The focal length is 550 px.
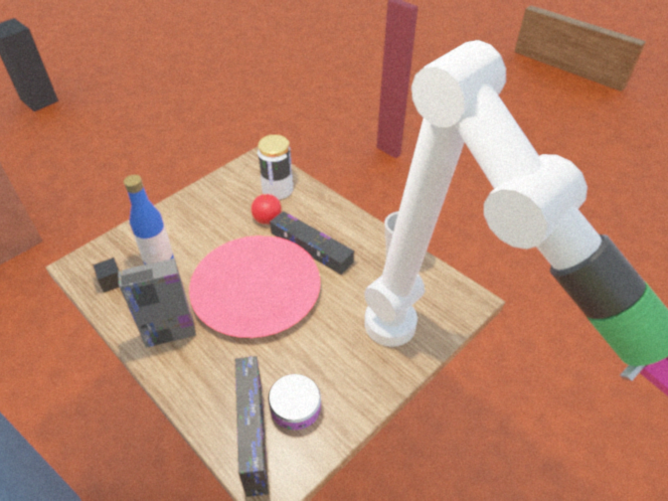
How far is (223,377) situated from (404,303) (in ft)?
1.09

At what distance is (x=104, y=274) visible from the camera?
3.386 feet

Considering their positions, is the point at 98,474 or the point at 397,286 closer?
the point at 397,286

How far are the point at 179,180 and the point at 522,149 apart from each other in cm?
230.2

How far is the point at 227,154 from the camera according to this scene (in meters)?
2.79

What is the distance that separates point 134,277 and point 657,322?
2.292ft

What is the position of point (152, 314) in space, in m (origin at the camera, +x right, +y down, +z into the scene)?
(-0.308, 0.109, 0.913)

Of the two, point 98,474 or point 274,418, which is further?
point 98,474

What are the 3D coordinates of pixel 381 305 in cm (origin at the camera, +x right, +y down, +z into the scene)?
(7.7, 9.1, 91.9)

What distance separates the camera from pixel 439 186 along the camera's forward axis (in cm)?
70.8

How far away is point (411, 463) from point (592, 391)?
2.228 feet

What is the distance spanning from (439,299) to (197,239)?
0.52 metres

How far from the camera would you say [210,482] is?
166.9 centimetres

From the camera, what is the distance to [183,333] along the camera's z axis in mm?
975

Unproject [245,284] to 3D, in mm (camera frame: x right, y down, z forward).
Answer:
(-175, 67, 1070)

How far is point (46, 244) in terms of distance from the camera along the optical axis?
92.63 inches

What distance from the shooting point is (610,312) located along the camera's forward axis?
571mm

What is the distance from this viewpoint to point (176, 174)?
8.805 ft

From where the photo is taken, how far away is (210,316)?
1002 millimetres

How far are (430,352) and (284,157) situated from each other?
1.648ft
